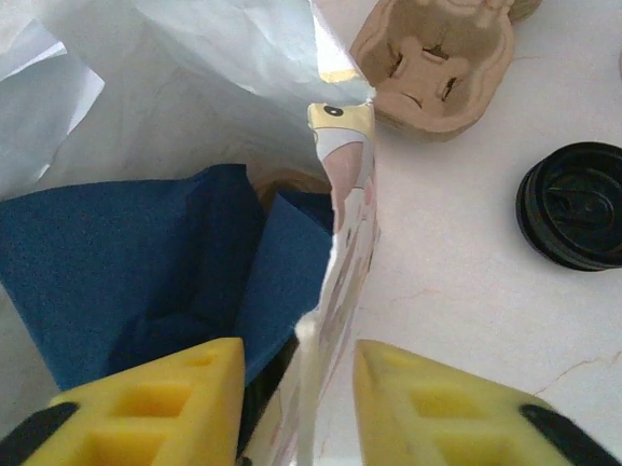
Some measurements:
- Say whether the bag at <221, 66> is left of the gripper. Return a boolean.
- True
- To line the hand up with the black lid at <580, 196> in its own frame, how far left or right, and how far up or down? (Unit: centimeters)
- Right by 20.3 cm, down by 5.7 cm.
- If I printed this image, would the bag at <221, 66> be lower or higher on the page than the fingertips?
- Higher.
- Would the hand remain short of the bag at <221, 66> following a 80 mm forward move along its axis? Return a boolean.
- True
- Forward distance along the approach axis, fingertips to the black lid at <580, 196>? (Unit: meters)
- 0.208 m.
